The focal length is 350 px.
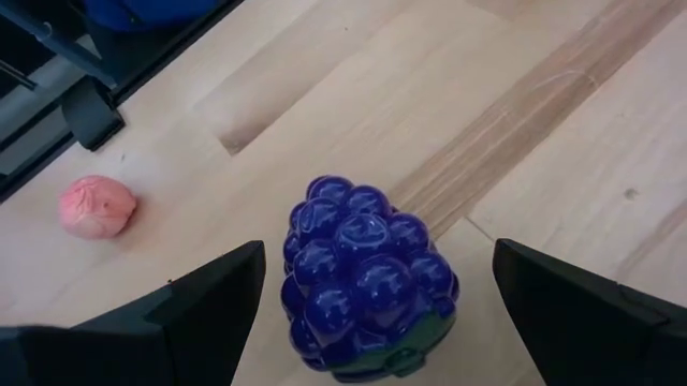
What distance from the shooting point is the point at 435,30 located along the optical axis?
15.9 cm

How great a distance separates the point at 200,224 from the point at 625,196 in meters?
0.159

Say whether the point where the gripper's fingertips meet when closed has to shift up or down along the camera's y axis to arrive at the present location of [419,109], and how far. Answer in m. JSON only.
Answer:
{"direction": "up", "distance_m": 0.054}

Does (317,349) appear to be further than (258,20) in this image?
No

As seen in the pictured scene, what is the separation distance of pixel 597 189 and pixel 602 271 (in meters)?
0.028

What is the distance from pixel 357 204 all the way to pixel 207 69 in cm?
14.3

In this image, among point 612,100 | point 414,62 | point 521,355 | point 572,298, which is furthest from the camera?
point 414,62

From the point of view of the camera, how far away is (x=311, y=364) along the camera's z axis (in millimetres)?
88

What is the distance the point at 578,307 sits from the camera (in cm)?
7.2

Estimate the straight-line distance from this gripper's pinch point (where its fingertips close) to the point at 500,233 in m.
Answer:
0.043

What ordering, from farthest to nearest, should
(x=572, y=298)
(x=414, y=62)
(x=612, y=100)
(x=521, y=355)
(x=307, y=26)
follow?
(x=307, y=26) > (x=414, y=62) > (x=612, y=100) > (x=521, y=355) > (x=572, y=298)

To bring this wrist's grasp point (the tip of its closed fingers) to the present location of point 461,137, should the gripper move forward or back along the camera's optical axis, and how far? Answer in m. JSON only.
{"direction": "forward", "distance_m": 0.025}

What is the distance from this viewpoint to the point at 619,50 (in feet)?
0.431

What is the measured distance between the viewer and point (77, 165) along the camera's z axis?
0.188 meters

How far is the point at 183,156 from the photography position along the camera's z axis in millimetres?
170

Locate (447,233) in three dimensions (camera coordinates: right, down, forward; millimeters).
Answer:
(36, 14, 122)

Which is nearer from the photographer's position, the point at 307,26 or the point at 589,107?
the point at 589,107

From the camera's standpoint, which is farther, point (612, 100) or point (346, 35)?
point (346, 35)

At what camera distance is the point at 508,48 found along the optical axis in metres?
0.145

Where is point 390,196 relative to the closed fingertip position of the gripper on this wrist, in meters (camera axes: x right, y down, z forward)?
(0.007, -0.018, 0.024)

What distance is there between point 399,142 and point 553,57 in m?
0.070

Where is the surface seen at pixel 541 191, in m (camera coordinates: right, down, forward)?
(0.068, -0.001, 0.119)

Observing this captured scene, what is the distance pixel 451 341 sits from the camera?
0.355ft

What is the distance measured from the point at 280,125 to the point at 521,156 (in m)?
0.102

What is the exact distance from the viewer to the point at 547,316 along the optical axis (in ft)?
0.265

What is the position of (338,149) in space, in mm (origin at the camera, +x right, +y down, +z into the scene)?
(-2, -19, 147)

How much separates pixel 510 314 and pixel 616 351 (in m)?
0.033
